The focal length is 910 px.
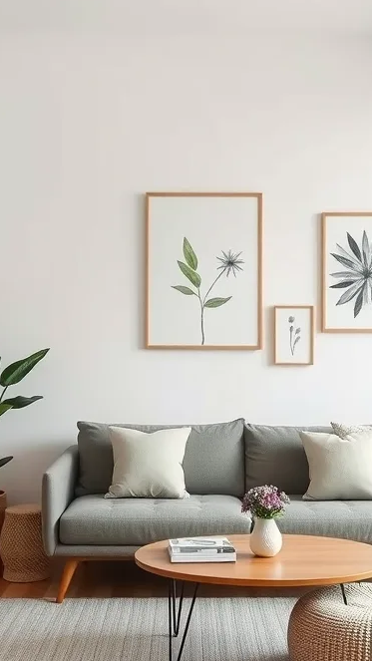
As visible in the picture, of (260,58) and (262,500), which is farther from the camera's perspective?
(260,58)

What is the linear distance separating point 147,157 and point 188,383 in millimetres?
1372

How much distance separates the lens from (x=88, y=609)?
432 centimetres

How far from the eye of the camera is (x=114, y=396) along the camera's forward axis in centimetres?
539

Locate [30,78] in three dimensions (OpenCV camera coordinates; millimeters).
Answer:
(-928, -1505, 5403)

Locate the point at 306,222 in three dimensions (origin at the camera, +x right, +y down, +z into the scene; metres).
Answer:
(0.72, -0.64, 5.40)

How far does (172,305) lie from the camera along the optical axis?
5.37 m

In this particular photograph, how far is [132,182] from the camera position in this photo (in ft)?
17.7

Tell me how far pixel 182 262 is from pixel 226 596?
76.1 inches

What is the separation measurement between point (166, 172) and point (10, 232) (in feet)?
3.24

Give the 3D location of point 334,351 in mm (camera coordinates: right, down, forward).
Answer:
(888, 125, 5401)

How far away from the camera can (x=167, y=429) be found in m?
5.04

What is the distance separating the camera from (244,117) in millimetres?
5407

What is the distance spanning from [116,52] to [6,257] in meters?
1.39

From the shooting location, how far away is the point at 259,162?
5403 millimetres

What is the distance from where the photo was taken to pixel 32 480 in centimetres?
540

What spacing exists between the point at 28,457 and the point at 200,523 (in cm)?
142

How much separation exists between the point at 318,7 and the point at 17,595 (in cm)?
348

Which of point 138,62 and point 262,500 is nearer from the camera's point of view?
point 262,500

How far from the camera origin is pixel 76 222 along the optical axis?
17.7ft
